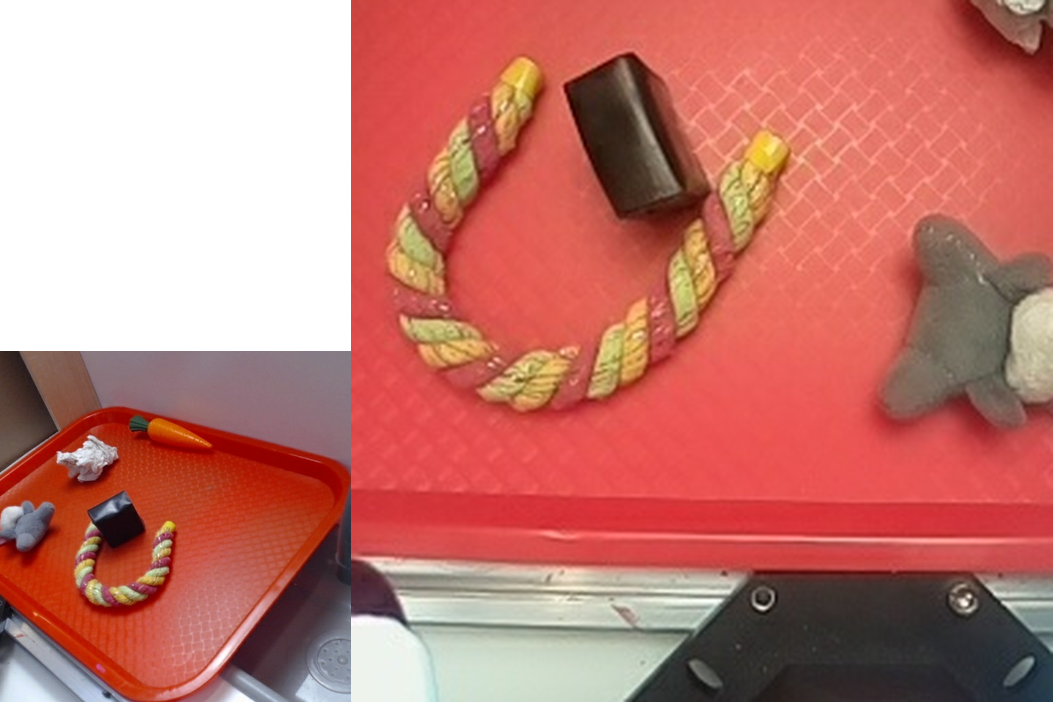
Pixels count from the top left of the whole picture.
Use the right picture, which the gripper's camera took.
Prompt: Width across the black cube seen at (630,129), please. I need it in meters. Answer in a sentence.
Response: The width of the black cube seen at (630,129) is 0.026 metres.

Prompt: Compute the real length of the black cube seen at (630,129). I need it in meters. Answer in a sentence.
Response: The span of the black cube seen at (630,129) along its longest direction is 0.045 metres.

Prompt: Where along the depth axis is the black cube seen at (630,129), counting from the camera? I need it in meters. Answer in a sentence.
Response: The black cube seen at (630,129) appears at a camera distance of 0.246 metres.

